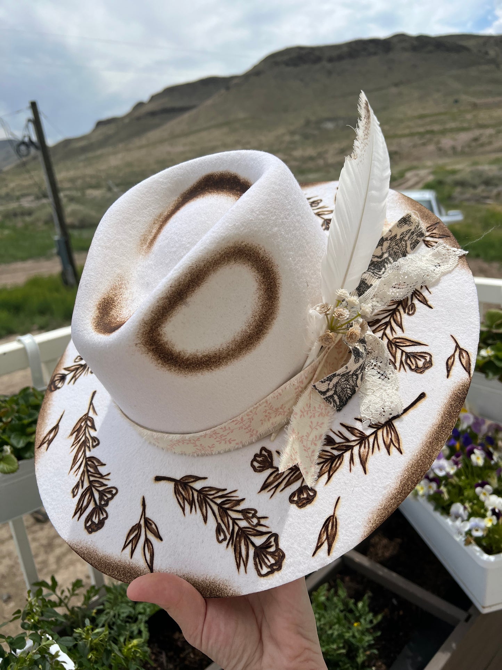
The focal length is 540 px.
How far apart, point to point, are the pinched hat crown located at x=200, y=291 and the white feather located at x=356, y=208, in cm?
~14.0 centimetres

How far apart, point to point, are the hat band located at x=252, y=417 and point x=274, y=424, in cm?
~2.4 centimetres

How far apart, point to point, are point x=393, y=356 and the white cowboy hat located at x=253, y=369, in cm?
~10.9 centimetres

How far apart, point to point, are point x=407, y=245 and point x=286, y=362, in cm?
~14.8 centimetres

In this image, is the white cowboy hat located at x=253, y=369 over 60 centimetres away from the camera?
no

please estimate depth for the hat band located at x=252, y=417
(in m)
~0.370 metres

